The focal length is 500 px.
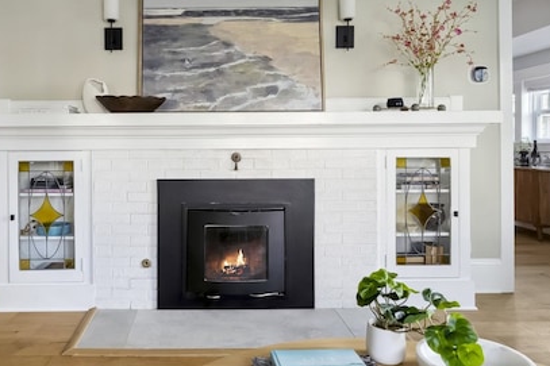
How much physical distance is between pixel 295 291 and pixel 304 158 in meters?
0.80

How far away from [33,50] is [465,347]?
9.92ft

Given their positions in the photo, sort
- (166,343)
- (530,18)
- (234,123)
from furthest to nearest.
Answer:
1. (530,18)
2. (234,123)
3. (166,343)

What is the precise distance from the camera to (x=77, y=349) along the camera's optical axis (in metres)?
2.34

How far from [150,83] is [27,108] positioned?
813 millimetres

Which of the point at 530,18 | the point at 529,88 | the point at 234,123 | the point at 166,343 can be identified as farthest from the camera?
the point at 529,88

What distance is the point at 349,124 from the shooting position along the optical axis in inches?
118

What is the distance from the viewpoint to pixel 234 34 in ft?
10.5

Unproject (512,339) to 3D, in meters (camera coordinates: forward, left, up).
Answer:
(2.66, -1.17, -0.78)

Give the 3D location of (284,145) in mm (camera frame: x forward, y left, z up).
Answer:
(3021, -51, 231)

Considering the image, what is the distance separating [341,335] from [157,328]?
96 centimetres

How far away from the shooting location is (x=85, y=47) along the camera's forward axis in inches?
122

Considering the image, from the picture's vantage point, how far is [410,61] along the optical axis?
3349 mm

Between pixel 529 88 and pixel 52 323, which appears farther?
pixel 529 88

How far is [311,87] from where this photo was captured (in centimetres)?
325

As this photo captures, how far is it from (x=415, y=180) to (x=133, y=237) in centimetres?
178

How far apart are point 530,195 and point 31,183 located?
484 cm

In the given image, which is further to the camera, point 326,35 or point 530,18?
point 530,18

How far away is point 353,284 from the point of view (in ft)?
10.2

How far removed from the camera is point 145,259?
2.96 metres

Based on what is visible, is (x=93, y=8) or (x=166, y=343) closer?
(x=166, y=343)

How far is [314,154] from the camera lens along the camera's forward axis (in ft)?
10.0

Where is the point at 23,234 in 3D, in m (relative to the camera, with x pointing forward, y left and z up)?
(2.94, 1.54, -0.32)
